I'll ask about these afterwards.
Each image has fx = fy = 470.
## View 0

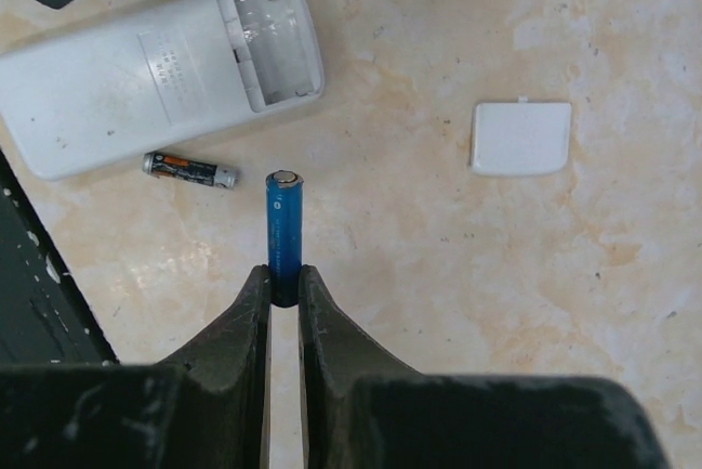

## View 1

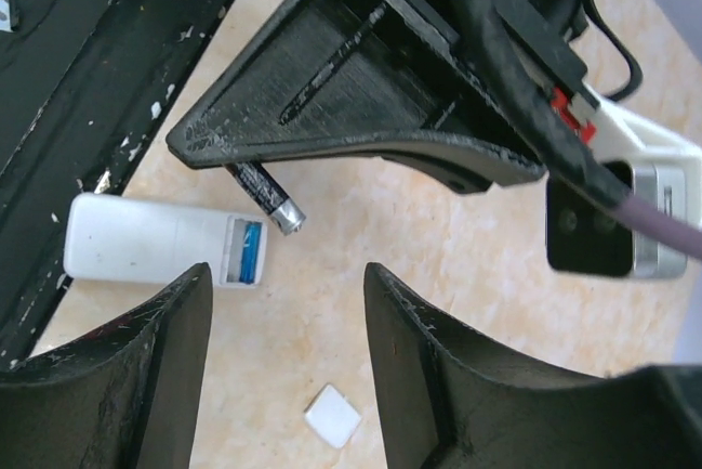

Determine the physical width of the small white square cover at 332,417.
My estimate is 3.6 centimetres.
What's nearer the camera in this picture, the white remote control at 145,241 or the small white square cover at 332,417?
The white remote control, I think.
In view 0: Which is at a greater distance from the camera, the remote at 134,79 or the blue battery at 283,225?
The more distant is the remote.
